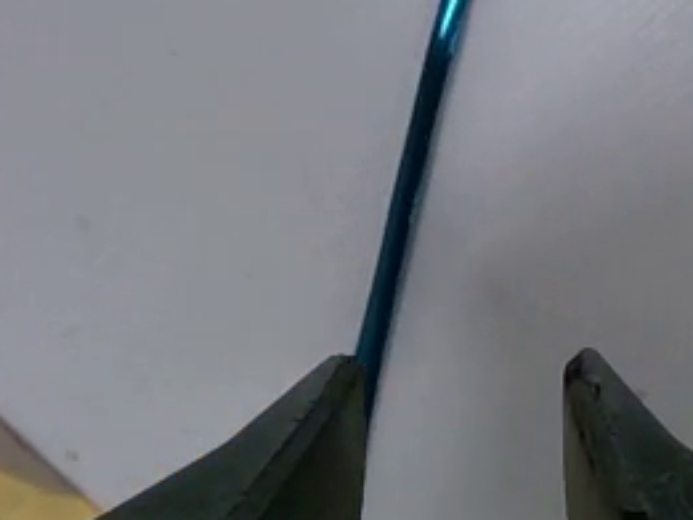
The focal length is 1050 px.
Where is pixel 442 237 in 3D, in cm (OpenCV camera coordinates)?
(1.8, -0.4, 19.9)

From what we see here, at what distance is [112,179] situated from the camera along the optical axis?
21.3 cm

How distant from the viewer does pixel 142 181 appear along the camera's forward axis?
0.694 feet

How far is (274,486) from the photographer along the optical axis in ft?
0.32

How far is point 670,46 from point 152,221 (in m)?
0.10

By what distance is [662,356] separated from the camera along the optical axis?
197 millimetres

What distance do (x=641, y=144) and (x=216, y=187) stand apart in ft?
0.27

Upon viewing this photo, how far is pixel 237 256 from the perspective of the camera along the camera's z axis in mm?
212

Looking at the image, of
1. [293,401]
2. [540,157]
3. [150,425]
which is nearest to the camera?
[293,401]

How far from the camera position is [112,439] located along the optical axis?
0.23 m

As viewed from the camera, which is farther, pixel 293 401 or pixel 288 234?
pixel 288 234

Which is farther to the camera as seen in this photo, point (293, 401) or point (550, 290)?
point (550, 290)

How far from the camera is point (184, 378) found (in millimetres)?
225

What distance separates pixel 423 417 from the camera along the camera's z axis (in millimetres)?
215

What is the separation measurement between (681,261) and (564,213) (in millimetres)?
24

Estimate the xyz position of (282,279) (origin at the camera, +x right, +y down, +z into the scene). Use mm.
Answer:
(-12, 4, 211)

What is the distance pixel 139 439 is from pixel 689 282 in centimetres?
12.1

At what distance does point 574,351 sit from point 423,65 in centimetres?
6.2

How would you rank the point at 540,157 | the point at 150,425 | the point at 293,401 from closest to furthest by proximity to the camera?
the point at 293,401 → the point at 540,157 → the point at 150,425

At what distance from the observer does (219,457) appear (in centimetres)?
10.8

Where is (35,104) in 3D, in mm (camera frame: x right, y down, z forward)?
(-59, -30, 211)

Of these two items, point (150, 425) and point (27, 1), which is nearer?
point (27, 1)

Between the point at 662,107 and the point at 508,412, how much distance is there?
69mm
